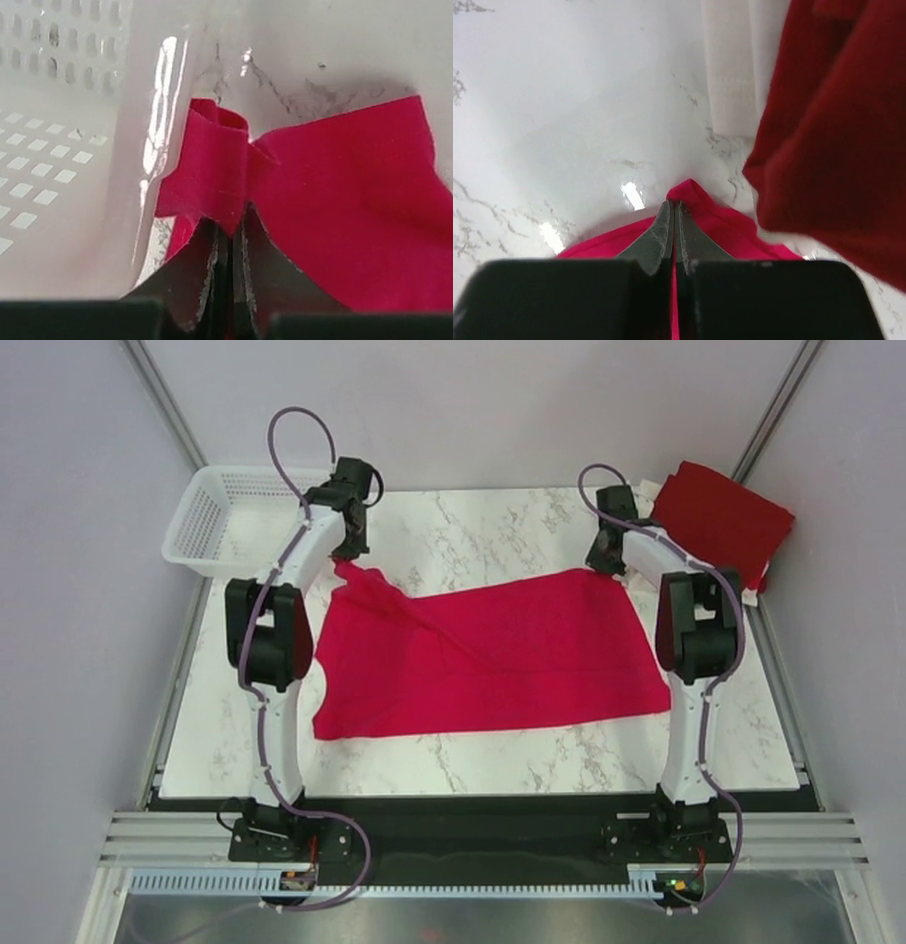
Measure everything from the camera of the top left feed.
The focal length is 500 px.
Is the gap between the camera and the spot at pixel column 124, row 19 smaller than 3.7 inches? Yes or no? No
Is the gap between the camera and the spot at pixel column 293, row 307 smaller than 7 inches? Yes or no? Yes
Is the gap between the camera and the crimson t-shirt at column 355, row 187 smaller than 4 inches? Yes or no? No
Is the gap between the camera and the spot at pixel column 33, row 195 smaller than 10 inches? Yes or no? Yes
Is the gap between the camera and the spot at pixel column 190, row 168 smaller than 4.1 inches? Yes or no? No
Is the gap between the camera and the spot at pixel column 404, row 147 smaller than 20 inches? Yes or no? Yes
